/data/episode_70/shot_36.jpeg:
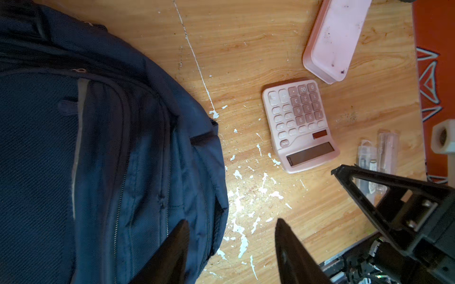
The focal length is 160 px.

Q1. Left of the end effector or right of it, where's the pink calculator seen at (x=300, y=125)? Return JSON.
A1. {"value": "right"}

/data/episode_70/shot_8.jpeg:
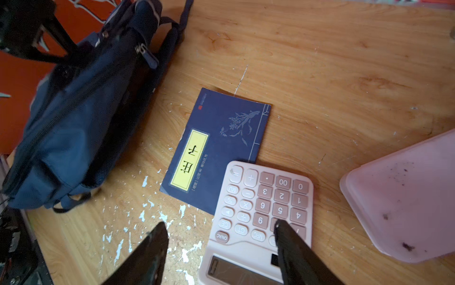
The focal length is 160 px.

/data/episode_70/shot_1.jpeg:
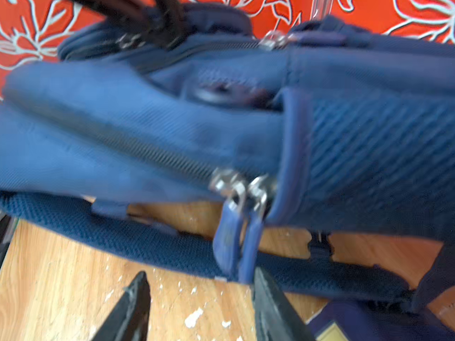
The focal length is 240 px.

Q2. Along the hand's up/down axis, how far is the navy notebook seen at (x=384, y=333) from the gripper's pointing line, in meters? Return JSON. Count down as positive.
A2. {"down_m": 0.138}

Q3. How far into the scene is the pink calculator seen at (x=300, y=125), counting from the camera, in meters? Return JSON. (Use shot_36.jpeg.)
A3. {"value_m": 0.295}

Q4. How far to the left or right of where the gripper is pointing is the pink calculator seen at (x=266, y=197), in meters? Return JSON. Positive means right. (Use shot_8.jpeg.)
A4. {"right_m": 0.061}

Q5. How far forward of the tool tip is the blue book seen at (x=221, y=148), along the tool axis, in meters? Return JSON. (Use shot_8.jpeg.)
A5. {"value_m": 0.170}

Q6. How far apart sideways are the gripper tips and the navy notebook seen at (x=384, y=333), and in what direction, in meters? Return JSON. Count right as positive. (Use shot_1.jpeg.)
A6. {"right_m": 0.158}

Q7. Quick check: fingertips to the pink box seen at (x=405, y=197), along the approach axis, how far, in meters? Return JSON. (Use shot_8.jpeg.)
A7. {"value_m": 0.058}

